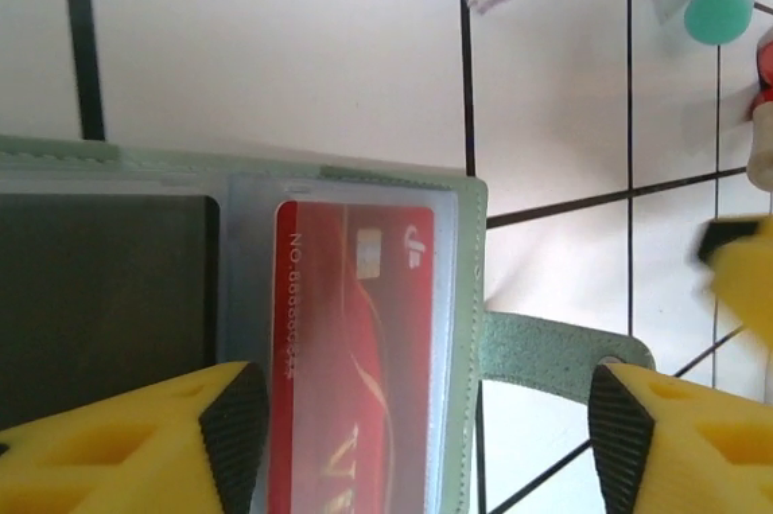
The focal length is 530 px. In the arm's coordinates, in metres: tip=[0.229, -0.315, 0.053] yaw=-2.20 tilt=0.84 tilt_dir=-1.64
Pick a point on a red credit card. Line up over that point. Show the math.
Red credit card: at (353, 339)
Going straight down, the gripper lands at: (324, 343)
Gap right in the picture: about 0.008 m
Gap up in the picture: about -0.002 m
Picture right, in the arm's axes = (cos(yaw), sin(yaw)) = (cos(-2.20), sin(-2.20)) = (-0.589, -0.808)
Picture up, in the arm's axes = (-sin(yaw), cos(yaw)) = (0.808, -0.589)
Move = gap right * picture right + gap up * picture up = 0.008 * (-0.589, -0.808) + (-0.002) * (0.808, -0.589) = (-0.006, -0.005) m
Target = tip + move = (0.229, -0.315) + (-0.006, -0.005) = (0.223, -0.320) m
Length of the move = sqrt((-0.006)^2 + (-0.005)^2) = 0.008 m
Already lined up (within 0.02 m)? 0.008 < 0.02, so yes
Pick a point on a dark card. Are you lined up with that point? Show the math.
Dark card: at (100, 285)
Going straight down, the gripper lands at: (324, 343)
Gap right in the picture: about -0.042 m
Gap up in the picture: about 0.017 m
Picture right, in the arm's axes = (cos(yaw), sin(yaw)) = (cos(-2.20), sin(-2.20)) = (-0.589, -0.808)
Picture up, in the arm's axes = (-sin(yaw), cos(yaw)) = (0.808, -0.589)
Move = gap right * picture right + gap up * picture up = -0.042 * (-0.589, -0.808) + 0.017 * (0.808, -0.589) = (0.038, 0.024) m
Target = tip + move = (0.229, -0.315) + (0.038, 0.024) = (0.267, -0.291) m
Length of the move = sqrt(0.038^2 + 0.024^2) = 0.045 m
Lined up (within 0.02 m)? 0.045 >= 0.02, so no
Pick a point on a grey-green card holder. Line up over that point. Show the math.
Grey-green card holder: at (470, 272)
Going straight down, the gripper lands at: (324, 343)
Gap right in the picture: about 0.054 m
Gap up in the picture: about 0.007 m
Picture right, in the arm's axes = (cos(yaw), sin(yaw)) = (cos(-2.20), sin(-2.20)) = (-0.589, -0.808)
Picture up, in the arm's axes = (-sin(yaw), cos(yaw)) = (0.808, -0.589)
Move = gap right * picture right + gap up * picture up = 0.054 * (-0.589, -0.808) + 0.007 * (0.808, -0.589) = (-0.026, -0.048) m
Target = tip + move = (0.229, -0.315) + (-0.026, -0.048) = (0.203, -0.363) m
Length of the move = sqrt((-0.026)^2 + (-0.048)^2) = 0.055 m
Already lined up (within 0.02 m)? 0.055 >= 0.02, so no
